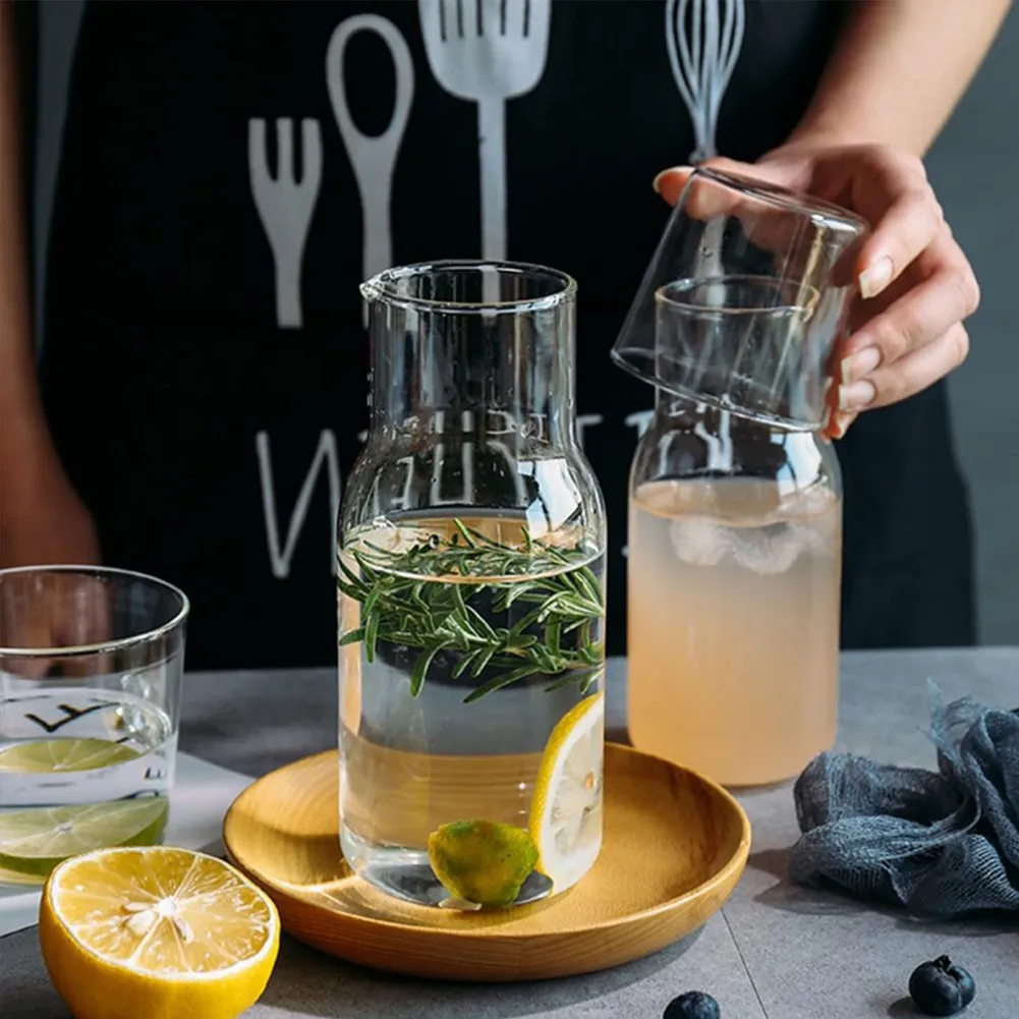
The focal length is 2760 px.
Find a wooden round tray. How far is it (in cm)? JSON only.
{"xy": [525, 943], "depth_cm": 85.5}
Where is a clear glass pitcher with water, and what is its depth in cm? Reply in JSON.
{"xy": [469, 595], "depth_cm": 88.0}
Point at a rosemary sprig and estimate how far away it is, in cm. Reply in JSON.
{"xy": [465, 626], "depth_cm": 87.9}
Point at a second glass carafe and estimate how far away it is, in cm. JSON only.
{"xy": [734, 592], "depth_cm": 100.9}
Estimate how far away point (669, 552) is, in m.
1.014
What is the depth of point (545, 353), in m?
0.896
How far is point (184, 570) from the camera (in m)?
1.197
